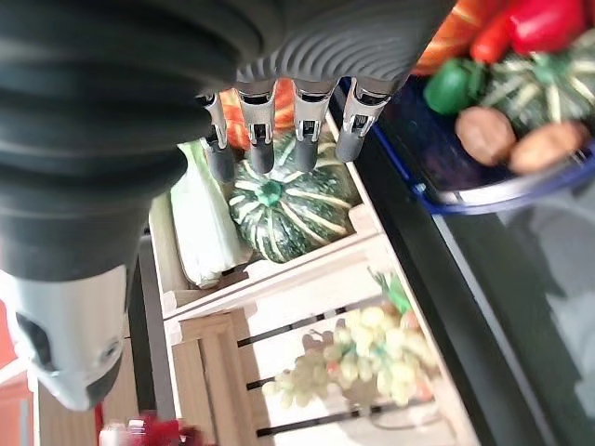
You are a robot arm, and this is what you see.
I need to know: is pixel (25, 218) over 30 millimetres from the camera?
Yes.

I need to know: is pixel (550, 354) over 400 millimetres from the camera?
Yes.

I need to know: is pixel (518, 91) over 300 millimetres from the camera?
Yes.

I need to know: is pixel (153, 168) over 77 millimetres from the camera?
No.

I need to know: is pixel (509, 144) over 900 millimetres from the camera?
No.

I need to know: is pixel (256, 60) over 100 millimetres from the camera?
No.

